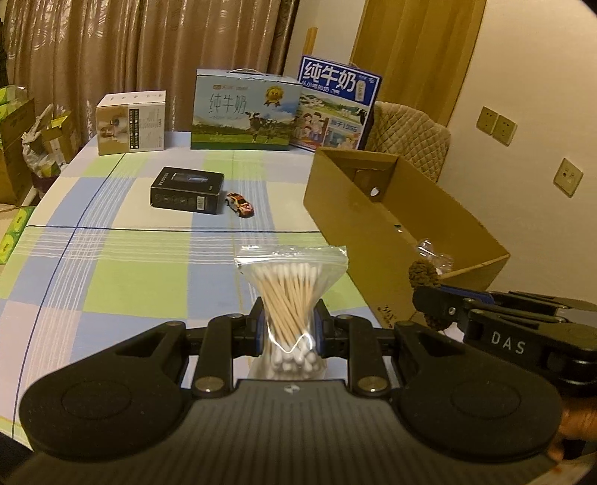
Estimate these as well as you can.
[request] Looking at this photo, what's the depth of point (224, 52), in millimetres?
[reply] 1253 millimetres
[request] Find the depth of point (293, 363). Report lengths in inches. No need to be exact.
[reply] 5 inches
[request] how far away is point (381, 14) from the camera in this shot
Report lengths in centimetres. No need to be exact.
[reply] 62 centimetres
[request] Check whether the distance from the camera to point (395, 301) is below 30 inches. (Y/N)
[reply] Y
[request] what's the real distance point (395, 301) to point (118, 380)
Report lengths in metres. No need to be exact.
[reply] 0.34 metres
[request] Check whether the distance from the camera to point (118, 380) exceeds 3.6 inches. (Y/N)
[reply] N
